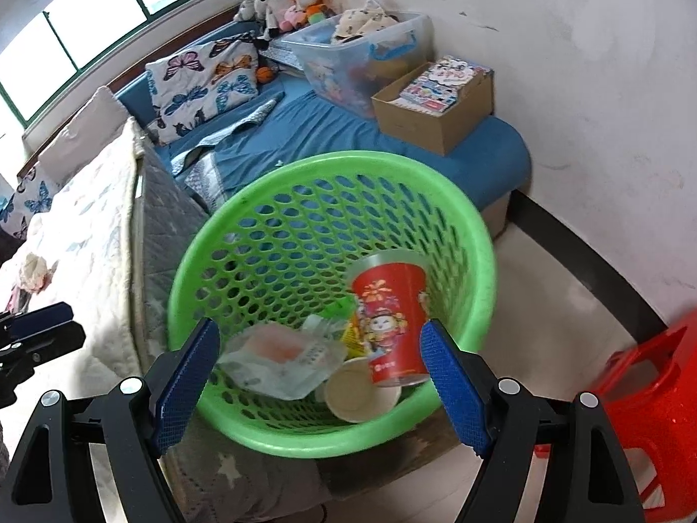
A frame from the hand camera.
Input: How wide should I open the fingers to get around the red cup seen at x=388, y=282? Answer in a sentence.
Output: The breadth of the red cup seen at x=388, y=282 is about 6 cm.
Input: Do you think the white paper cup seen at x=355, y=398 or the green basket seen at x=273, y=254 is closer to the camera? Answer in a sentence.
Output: Of the white paper cup seen at x=355, y=398 and the green basket seen at x=273, y=254, nearest the camera position is the white paper cup.
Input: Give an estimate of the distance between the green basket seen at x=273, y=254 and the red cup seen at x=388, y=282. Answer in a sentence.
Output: The estimated distance from the red cup seen at x=388, y=282 to the green basket seen at x=273, y=254 is 15 cm.
